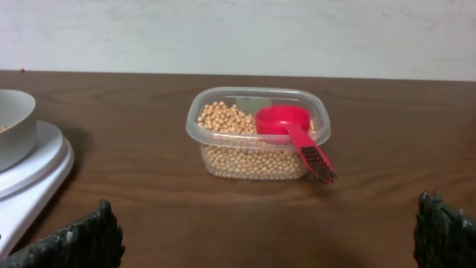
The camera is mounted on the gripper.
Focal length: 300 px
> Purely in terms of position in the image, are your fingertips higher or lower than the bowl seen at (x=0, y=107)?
In the image, the fingertips appear lower than the bowl seen at (x=0, y=107).
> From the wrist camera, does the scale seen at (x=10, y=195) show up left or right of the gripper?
Left.
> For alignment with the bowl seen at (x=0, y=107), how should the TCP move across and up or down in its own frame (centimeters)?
Shift 29.4 cm to the left and 5.0 cm down.
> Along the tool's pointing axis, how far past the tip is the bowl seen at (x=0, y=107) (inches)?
9.3 in in the pointing direction.
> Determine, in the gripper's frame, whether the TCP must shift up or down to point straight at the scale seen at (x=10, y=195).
The gripper should go down.
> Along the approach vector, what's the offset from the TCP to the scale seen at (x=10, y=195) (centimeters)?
Roughly 15.6 cm.
